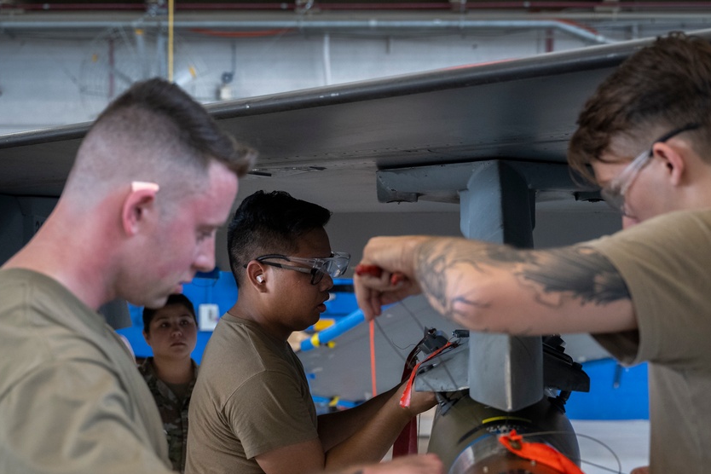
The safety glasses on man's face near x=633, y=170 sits 1.69 m from the camera.
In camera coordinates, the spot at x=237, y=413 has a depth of 2.29 m.
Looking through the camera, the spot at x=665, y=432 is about 1.69 m away.
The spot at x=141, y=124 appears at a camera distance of 1.67 m.
